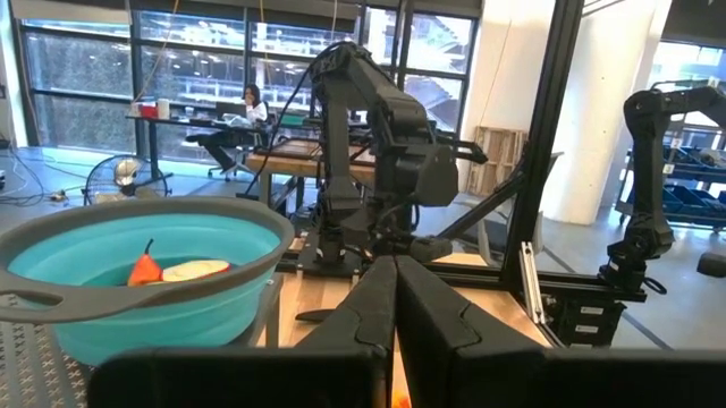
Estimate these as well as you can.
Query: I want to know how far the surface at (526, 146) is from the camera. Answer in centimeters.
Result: 67.6 cm
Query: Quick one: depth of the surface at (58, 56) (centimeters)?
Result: 406.6 cm
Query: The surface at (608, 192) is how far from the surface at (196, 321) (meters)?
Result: 4.519 m
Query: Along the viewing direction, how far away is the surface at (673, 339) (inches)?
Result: 82.6 in
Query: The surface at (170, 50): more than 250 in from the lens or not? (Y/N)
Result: N
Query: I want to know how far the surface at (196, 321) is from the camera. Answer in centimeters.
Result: 23.8 cm
